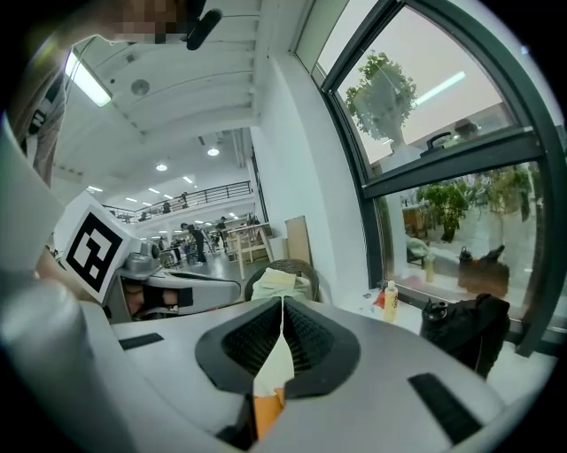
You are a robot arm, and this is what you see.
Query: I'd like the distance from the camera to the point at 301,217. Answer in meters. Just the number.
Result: 1.107
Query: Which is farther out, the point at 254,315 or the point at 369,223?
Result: point at 369,223
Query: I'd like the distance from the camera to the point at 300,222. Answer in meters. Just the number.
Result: 1.143
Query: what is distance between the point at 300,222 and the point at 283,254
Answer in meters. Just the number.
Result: 0.880
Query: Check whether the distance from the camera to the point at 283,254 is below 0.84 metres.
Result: No
